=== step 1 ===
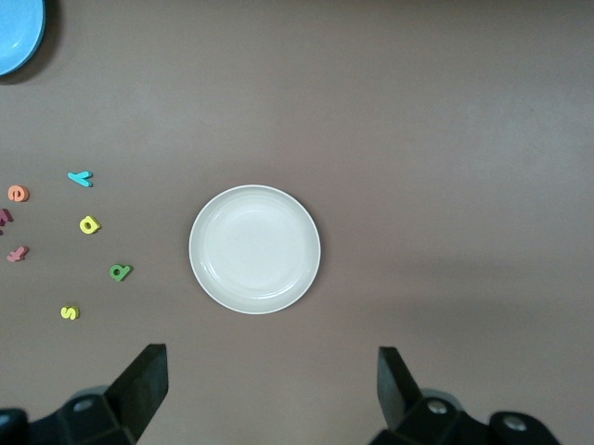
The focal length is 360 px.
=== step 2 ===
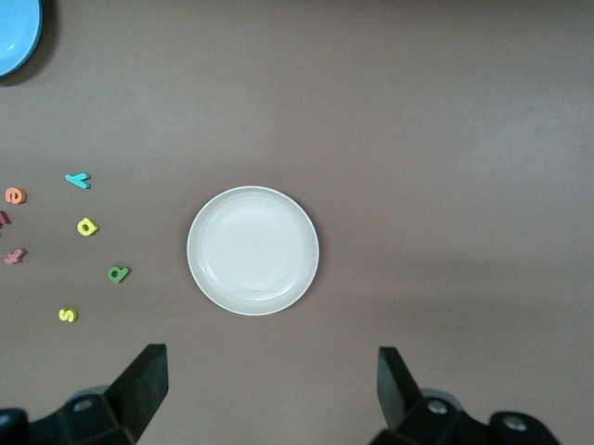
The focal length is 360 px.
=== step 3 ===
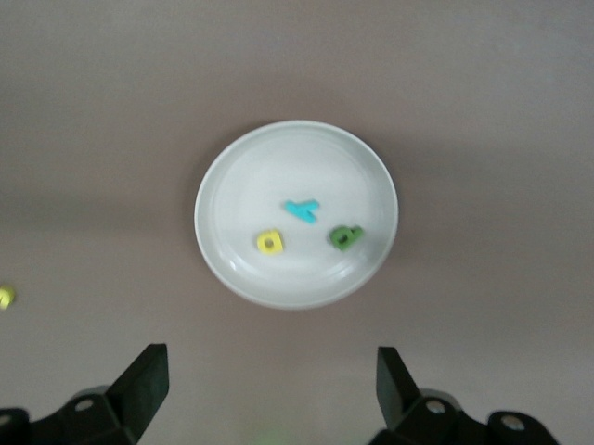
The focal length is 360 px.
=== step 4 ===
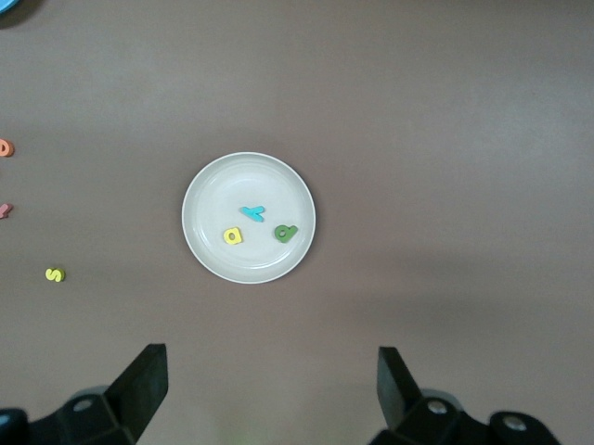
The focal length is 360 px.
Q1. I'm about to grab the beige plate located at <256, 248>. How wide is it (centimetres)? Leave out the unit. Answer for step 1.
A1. 20

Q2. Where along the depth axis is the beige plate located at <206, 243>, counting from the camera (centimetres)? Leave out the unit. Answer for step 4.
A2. 56

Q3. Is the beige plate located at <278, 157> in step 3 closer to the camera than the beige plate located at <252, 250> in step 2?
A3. Yes

